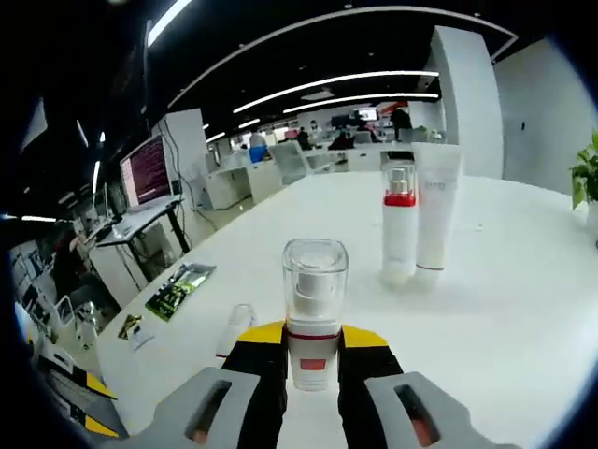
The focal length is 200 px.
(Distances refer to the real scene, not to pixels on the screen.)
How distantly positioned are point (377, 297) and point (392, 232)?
91 mm

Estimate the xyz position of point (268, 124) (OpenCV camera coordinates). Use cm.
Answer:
(-128.4, -325.5, 511.8)

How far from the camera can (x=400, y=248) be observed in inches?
8.67

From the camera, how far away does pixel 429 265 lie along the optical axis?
21.9 centimetres

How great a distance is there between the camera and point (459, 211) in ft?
1.344

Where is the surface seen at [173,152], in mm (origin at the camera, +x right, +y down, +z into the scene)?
(-3076, -1817, 3317)

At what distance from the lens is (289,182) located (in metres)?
2.062

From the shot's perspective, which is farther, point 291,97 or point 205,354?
point 291,97

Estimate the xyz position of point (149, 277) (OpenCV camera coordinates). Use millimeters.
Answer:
(-1291, 336, 1146)

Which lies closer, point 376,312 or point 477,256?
point 376,312

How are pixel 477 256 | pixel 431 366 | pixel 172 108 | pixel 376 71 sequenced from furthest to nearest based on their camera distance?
1. pixel 376 71
2. pixel 172 108
3. pixel 477 256
4. pixel 431 366

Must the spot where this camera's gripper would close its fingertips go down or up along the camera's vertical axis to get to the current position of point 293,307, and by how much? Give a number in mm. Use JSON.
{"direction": "up", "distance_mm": 21}

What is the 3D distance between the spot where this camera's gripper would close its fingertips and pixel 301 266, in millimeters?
61

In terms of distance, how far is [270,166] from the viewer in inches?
98.42

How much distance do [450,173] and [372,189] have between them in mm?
512

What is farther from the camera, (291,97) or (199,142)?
(291,97)

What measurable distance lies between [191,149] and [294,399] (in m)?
4.957

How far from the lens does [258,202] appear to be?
9.627 ft

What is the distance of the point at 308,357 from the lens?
97 mm

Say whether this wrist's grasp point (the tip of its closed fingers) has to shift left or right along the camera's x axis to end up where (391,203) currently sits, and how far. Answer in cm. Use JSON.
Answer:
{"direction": "right", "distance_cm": 7.6}

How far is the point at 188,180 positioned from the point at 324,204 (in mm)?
4404

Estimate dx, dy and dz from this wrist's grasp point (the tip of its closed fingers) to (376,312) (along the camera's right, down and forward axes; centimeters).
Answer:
(6.8, 4.1, 9.5)

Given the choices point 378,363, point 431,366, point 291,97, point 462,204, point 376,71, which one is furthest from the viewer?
point 291,97

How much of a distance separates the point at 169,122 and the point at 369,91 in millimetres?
5066

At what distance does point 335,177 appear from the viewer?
3.020 feet

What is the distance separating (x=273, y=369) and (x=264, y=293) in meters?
0.239

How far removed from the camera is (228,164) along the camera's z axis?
3024 mm
